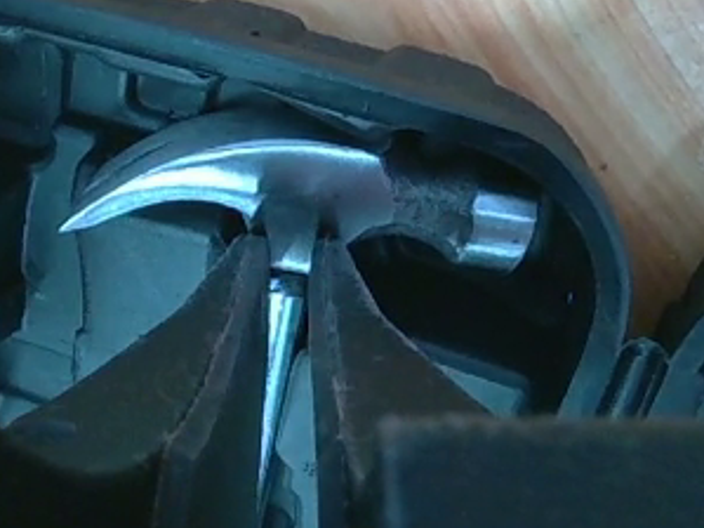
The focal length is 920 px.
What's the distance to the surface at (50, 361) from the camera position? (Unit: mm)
203 mm
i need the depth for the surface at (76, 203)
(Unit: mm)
147 mm
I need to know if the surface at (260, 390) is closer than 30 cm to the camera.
yes
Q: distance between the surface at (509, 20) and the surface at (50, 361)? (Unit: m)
0.123 m
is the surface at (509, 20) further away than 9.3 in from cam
no
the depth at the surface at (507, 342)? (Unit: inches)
6.2 in
